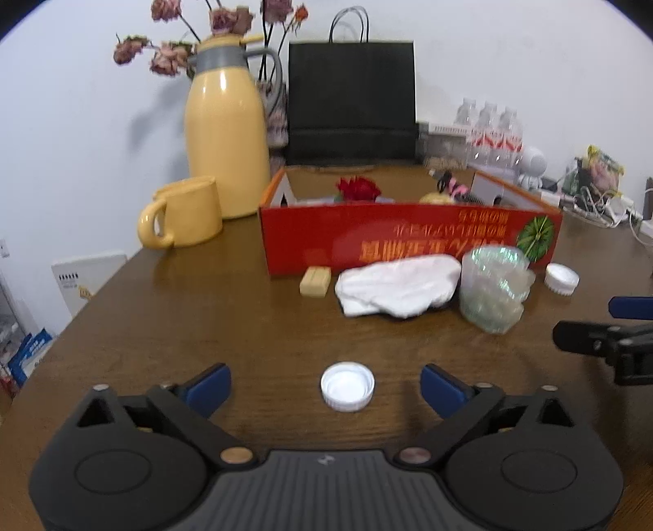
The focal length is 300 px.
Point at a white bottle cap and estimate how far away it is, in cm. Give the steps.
Position in the image: (347, 382)
Edges: (320, 387), (374, 387)
Size in pixels = 374 - 320 = 54 px
True size ≈ 3.0 cm
Distance from the camera = focal length · true size / size in pixels = 300 · 3.0 / 54 = 16.7 cm
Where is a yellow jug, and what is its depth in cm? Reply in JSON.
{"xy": [225, 128], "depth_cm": 39.2}
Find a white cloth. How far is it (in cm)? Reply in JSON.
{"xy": [400, 288], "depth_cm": 23.6}
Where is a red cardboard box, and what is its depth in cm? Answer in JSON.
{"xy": [338, 237], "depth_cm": 26.7}
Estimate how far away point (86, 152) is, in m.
0.61
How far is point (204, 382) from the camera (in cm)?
11.3
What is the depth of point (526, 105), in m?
0.57
